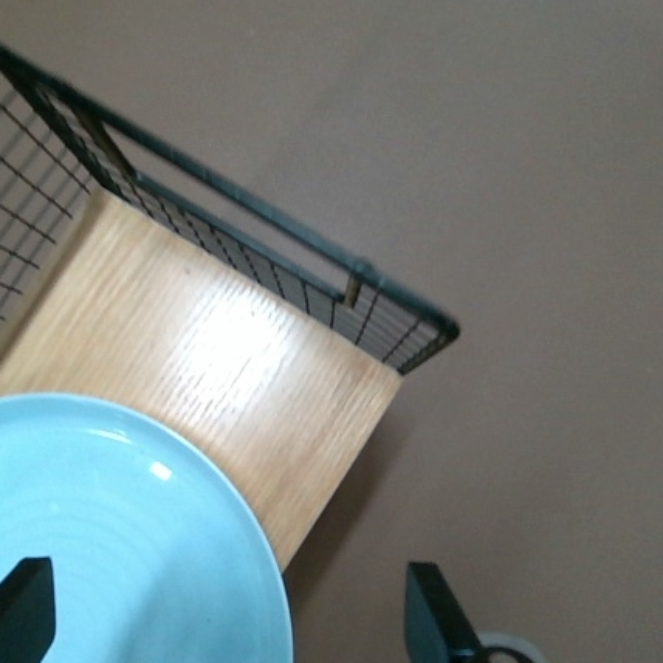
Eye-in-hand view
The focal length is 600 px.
- Give the horizontal offset in the image from the fingertips to the plate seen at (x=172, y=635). Give it in centimetres. A rough figure will do. Positive means left.
= 3
- how far ahead along the gripper direction is the plate
Give it in centimetres. A rough figure will do.
= 6
- Up-down offset from the TCP line to the plate, per the wrist camera? Give it in centimetres. A rough figure will do. Positive means up.
= -5
